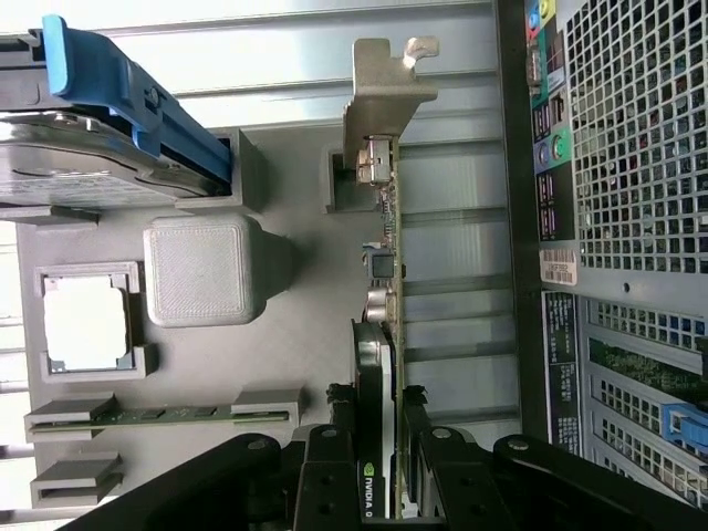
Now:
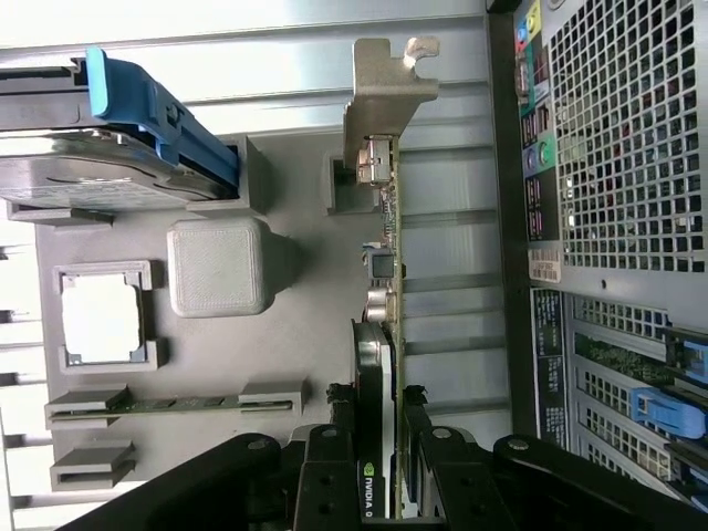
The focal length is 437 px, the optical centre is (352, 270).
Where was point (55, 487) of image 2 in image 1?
[36, 503]
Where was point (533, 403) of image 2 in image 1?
[545, 412]
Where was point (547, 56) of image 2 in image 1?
[562, 42]
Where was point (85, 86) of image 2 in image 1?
[44, 61]
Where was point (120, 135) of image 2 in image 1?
[89, 120]
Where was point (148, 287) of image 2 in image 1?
[136, 289]
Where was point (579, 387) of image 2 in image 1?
[594, 396]
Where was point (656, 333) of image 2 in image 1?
[684, 341]
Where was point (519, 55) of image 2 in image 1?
[531, 43]
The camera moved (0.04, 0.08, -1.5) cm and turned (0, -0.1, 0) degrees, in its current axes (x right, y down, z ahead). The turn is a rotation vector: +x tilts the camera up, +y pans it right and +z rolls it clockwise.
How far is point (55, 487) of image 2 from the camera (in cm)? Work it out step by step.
Match in image 1: (36, 503)
Lens distortion: small
Without the rotation = (36, 503) rotated by (0, 0.1, 0) degrees = (37, 503)
Shift in x = 37 - 55 = -18 px
Pixels from centre = 37 - 352 = -315 px
Depth = (focal length × move right - pixels from centre × move ahead) / shift = (437 × 0.04 - (-315) × (-1.5)) / (-18) = (17.48 - 472.5) / (-18) = -455.02 / (-18) = 25.3 cm
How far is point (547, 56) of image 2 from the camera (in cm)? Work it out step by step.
Match in image 1: (562, 42)
Lens distortion: small
Without the rotation = (562, 42) rotated by (0, 0.1, 0) degrees = (563, 42)
Shift in x = 563 - 547 = 16 px
Pixels from centre = 563 - 352 = 211 px
Depth = (focal length × move right - pixels from centre × move ahead) / shift = (437 × 0.04 - 211 × (-1.5)) / 16 = (17.48 - (-316.5)) / 16 = 333.98 / 16 = 20.9 cm
